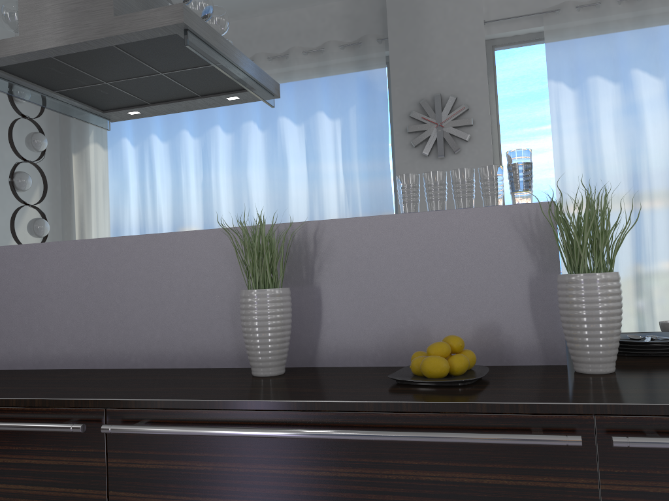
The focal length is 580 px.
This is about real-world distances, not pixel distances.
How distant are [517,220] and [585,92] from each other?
323 centimetres

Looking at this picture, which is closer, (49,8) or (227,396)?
(227,396)

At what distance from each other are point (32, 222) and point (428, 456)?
4177 millimetres

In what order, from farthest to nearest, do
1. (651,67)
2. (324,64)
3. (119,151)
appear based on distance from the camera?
1. (119,151)
2. (324,64)
3. (651,67)

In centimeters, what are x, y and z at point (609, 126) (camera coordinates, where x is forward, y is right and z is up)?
(427, 202, 91)

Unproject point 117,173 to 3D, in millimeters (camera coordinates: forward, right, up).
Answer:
(5438, -2039, 720)

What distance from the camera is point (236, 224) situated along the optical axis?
16.6ft

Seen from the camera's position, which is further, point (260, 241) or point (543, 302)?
point (260, 241)

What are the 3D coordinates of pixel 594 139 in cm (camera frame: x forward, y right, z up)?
(431, 193, 82)

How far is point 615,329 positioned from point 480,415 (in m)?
0.47

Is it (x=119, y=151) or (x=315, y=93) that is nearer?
(x=315, y=93)

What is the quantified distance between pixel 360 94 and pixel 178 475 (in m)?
3.97

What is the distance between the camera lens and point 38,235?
14.7 ft

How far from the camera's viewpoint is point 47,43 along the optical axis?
2.16m

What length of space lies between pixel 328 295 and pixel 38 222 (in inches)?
140

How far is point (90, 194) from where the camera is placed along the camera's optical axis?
5526 millimetres

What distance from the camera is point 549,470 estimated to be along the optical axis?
1.13 meters

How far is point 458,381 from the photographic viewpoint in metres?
1.32

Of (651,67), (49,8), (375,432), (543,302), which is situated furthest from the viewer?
(651,67)

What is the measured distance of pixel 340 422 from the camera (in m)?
1.25

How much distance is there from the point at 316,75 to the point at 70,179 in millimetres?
2615

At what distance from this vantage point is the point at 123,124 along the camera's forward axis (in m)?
5.47

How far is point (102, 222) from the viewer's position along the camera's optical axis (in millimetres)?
5455
